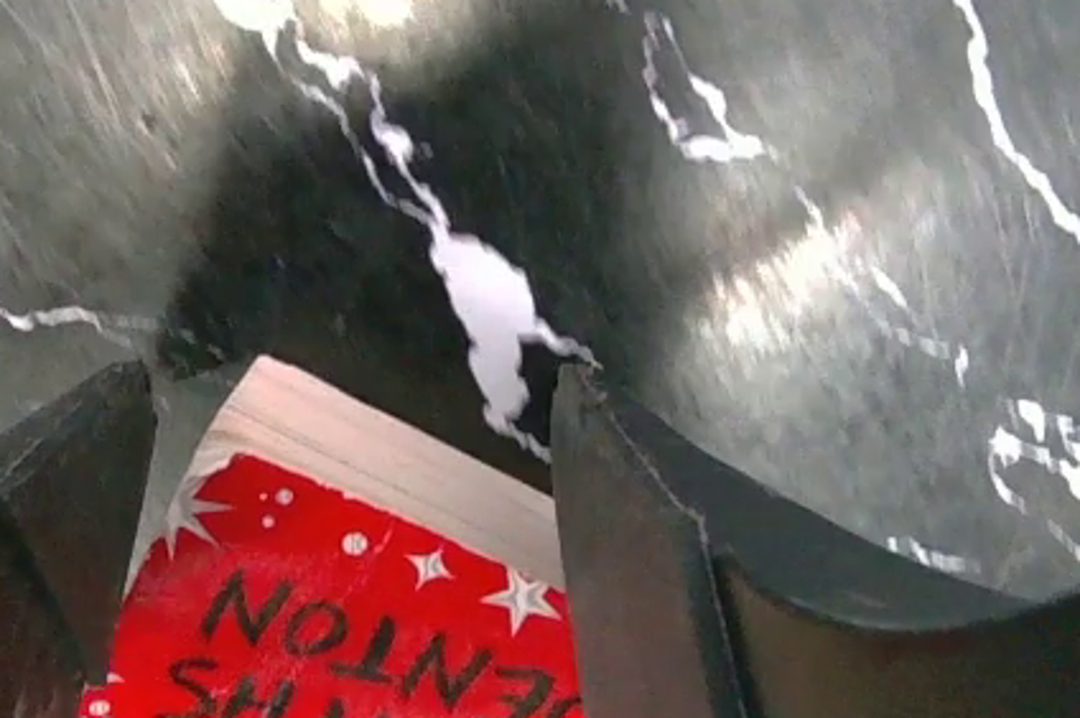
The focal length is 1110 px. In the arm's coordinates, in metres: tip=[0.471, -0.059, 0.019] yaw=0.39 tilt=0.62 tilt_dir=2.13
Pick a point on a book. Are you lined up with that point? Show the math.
Book: at (329, 716)
Spot straight below the gripper: (350, 372)
Gap right in the image ≈ 0.001 m
Gap up in the image ≈ -0.037 m
Image right, in the arm's axes = (cos(yaw), sin(yaw)) = (cos(0.39), sin(0.39)) = (0.925, 0.380)
Image up, in the arm's axes = (-sin(yaw), cos(yaw)) = (-0.380, 0.925)
Move = gap right · image right + gap up · image up = 0.001 · (0.925, 0.380) + (-0.037) · (-0.380, 0.925) = (0.015, -0.034) m
Goal = tip + move = (0.471, -0.059) + (0.015, -0.034) = (0.486, -0.093) m
Length of the move = √(0.015² + (-0.034)²) = 0.037 m
Lined up (within 0.02 m)? 0.037 ≥ 0.02, so no
